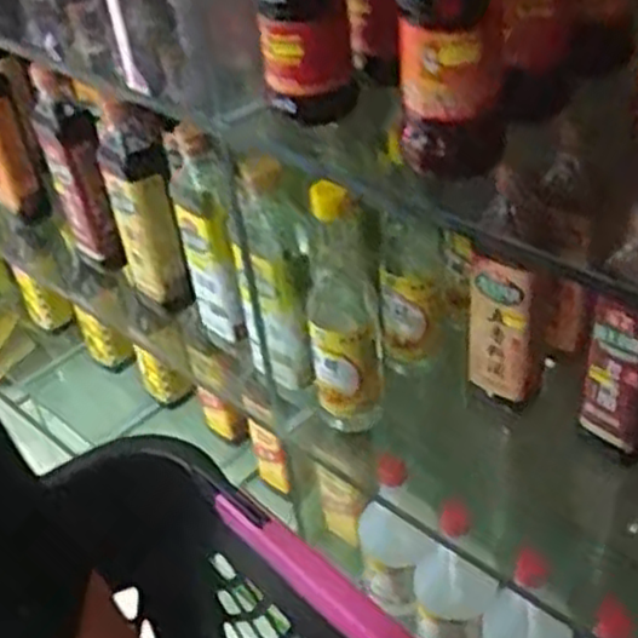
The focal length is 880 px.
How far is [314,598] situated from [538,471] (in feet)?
1.02

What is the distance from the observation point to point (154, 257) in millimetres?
926

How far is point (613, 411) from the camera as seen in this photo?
0.72 m

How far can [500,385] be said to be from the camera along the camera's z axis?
793 millimetres

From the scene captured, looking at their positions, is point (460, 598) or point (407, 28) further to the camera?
point (460, 598)

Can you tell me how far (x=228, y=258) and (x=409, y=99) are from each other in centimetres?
32.4

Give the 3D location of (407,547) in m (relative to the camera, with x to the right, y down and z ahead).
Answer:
(0.095, 0.247, 0.936)

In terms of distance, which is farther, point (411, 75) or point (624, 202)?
point (624, 202)

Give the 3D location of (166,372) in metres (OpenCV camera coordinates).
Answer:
(-0.213, 0.075, 1.250)

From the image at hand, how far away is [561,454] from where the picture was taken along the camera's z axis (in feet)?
2.58

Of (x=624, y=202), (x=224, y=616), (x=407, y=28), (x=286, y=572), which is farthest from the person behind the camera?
(x=224, y=616)

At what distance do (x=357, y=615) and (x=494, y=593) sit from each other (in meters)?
0.35

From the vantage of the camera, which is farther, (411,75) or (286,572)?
(286,572)

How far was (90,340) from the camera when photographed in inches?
53.80

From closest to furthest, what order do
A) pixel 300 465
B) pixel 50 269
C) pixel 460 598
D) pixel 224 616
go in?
pixel 224 616 → pixel 460 598 → pixel 300 465 → pixel 50 269

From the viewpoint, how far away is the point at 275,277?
0.76m

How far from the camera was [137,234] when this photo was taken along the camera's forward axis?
0.92 meters

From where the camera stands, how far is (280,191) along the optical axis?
76.2cm

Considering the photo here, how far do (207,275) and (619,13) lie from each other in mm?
455

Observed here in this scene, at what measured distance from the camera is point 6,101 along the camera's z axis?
42.72 inches

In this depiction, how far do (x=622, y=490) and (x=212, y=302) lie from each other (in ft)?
1.40

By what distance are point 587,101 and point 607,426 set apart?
277mm

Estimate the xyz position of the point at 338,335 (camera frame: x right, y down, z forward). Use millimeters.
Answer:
(16, 14, 739)
